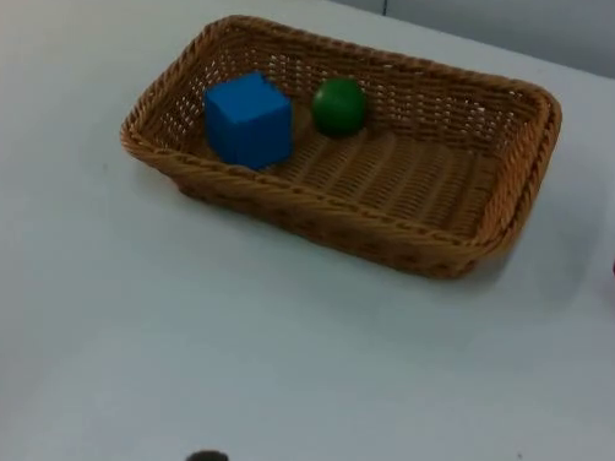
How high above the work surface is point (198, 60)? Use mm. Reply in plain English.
Relative to the work surface, the height of point (198, 60) is 59 mm.
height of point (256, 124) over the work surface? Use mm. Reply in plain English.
Measured up from the work surface, point (256, 124) is at 57 mm.
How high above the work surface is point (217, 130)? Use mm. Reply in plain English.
Point (217, 130) is 44 mm above the work surface.
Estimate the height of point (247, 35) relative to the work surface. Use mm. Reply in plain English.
Relative to the work surface, the height of point (247, 35) is 59 mm.
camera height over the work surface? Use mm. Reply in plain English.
The camera is 384 mm above the work surface.
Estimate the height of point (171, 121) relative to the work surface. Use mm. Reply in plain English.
Point (171, 121) is 39 mm above the work surface.
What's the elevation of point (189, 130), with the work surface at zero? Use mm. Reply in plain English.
Measured up from the work surface, point (189, 130) is at 23 mm.
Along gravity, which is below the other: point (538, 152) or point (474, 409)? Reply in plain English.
Of point (538, 152) and point (474, 409), point (474, 409) is lower.
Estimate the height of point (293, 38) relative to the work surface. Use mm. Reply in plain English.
Measured up from the work surface, point (293, 38) is at 63 mm.
